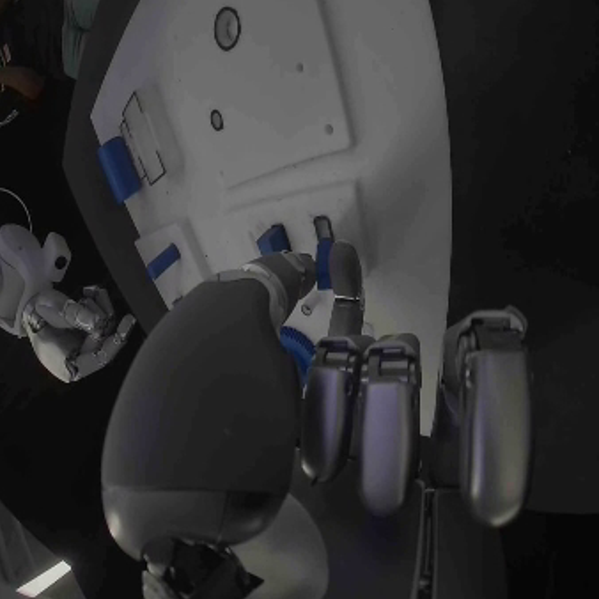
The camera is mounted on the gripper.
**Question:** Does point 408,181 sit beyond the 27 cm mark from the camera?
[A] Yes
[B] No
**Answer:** B

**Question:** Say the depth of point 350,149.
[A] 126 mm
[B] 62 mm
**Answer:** A

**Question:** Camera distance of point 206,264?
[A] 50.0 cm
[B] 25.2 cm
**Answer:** B

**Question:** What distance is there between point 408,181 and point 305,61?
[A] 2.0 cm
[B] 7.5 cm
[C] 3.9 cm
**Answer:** B

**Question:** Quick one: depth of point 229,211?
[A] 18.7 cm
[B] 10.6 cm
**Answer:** A

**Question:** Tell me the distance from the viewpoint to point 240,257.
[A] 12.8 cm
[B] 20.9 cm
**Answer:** B

